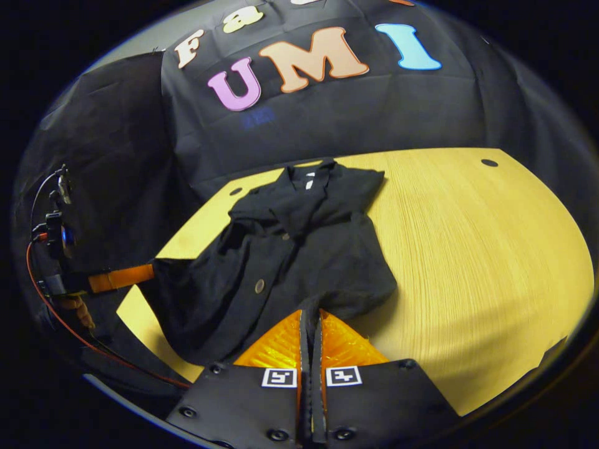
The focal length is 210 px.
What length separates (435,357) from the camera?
0.131 m

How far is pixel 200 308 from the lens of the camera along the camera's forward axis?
28.2cm

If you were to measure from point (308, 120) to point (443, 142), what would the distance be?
54.5cm

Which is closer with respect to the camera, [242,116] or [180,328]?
[180,328]

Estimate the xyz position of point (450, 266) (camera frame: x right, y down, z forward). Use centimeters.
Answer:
(20.7, 6.0, 22.2)

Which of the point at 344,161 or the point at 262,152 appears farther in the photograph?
the point at 262,152

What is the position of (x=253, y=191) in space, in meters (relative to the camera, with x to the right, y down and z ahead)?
(-0.147, -0.121, 0.639)

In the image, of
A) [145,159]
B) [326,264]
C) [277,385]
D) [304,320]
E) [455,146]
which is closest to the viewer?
[277,385]

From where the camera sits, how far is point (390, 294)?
0.210 metres

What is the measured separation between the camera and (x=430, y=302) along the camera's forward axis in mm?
192

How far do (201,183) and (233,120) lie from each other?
0.515m

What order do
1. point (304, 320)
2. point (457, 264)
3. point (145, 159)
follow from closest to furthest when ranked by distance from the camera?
1. point (304, 320)
2. point (457, 264)
3. point (145, 159)

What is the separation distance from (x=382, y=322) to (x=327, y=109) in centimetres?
82.0

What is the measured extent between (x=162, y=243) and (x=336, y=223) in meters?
1.032

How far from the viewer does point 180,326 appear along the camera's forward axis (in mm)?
242

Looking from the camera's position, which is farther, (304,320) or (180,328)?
(180,328)

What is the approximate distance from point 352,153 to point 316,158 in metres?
0.162

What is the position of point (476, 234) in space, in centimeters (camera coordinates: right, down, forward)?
(28.8, 0.8, 24.3)

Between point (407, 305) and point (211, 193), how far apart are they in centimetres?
125.2

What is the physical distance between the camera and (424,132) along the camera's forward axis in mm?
598

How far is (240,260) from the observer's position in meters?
0.365

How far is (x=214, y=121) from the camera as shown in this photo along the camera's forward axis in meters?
0.873

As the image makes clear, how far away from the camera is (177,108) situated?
2.762ft
